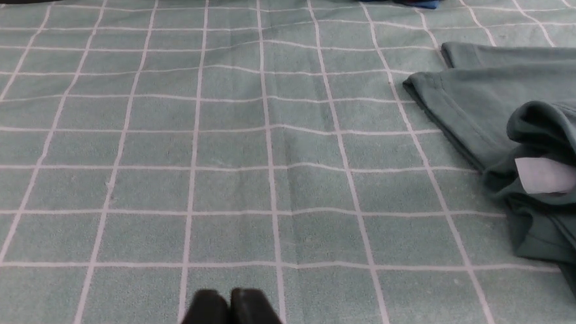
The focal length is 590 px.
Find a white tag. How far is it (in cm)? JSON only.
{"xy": [546, 177], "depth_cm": 27.8}
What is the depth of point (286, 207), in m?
0.332
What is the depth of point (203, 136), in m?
0.386
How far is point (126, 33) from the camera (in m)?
0.504
